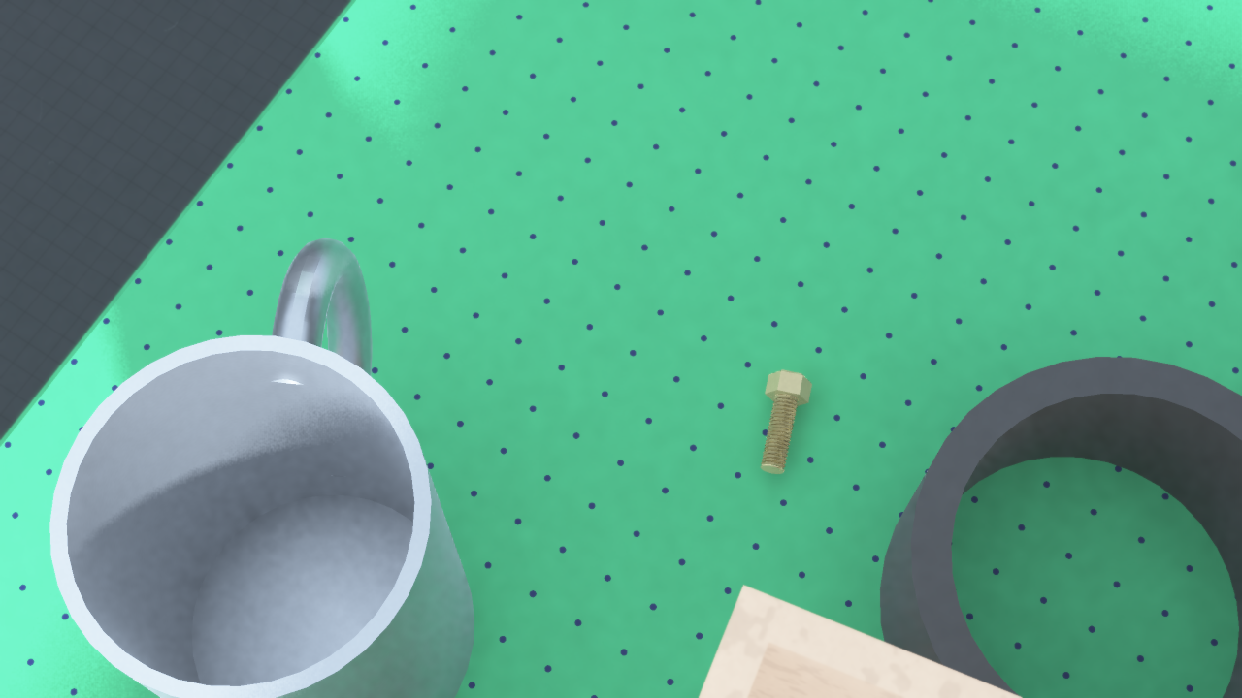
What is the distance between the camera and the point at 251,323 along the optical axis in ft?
1.47

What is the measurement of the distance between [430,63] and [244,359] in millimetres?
157

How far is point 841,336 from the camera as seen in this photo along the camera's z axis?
44.6 centimetres

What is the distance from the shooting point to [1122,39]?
1.561ft

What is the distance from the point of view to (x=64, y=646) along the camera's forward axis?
41.9 cm

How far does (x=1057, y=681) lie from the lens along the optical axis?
0.42 meters

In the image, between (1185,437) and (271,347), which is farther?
(1185,437)

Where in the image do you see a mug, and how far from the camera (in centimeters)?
(265,517), 42.6 centimeters

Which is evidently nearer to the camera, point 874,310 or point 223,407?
point 223,407

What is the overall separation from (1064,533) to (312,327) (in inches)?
7.50

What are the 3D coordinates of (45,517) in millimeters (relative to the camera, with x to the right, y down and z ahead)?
(-138, 40, 430)

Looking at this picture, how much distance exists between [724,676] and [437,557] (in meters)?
0.15

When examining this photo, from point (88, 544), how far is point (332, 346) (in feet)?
0.28

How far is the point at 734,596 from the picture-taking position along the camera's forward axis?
42.4cm

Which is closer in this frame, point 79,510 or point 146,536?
point 79,510

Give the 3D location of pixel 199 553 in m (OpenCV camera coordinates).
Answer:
(-0.097, 0.047, 0.410)

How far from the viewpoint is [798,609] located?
0.20 meters

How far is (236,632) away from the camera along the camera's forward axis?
41.6cm
